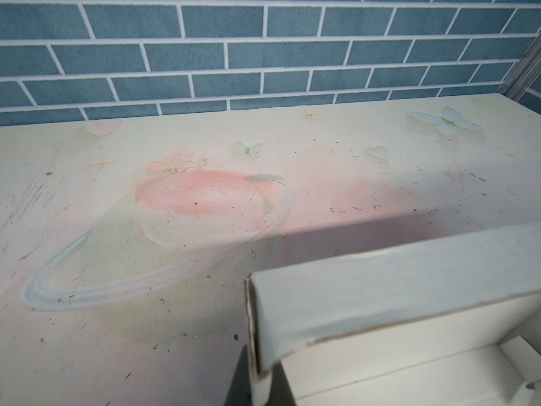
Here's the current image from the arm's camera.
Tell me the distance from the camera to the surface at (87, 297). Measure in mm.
181
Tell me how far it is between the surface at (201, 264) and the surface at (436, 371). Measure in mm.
203
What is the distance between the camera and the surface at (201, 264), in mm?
212
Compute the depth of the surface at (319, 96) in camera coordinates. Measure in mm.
487
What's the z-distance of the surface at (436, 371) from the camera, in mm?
165
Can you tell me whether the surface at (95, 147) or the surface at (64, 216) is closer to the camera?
surface at (64, 216)
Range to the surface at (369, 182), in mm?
315
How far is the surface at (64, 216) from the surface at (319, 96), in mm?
462
